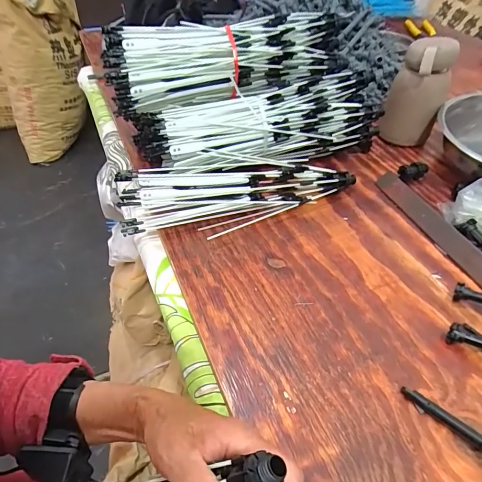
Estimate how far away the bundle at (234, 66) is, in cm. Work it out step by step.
Edge pixels: (98, 74), (338, 58)
Actual size ≈ 32.8 cm
Size in the image = √((338 − 98)² + (74 − 58)²) = 241 px
Focal length ≈ 370 px
Depth = focal length × actual size / size in the image = 370 × 32.8 / 241 = 50.4 cm
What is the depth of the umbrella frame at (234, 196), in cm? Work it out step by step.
Edge pixels: (115, 190), (355, 180)
Actual size ≈ 31.7 cm
Size in the image = √((355 − 115)² + (190 − 180)²) = 240 px
Depth = focal length × actual size / size in the image = 370 × 31.7 / 240 = 48.9 cm
